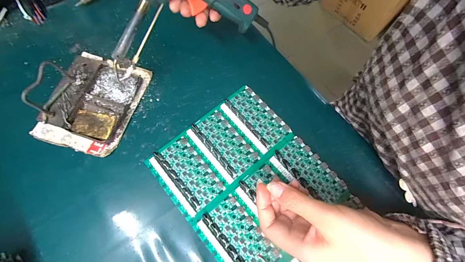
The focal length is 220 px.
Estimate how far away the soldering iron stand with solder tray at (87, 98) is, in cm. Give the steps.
Endpoints: (24, 89), (130, 119)
Real size ≈ 15.1 cm
Apparent size = √((130 - 24)² + (119 - 89)²) = 110 px
Distance from the camera = focal length · real size / apparent size = 220 · 15.1 / 110 = 30.2 cm
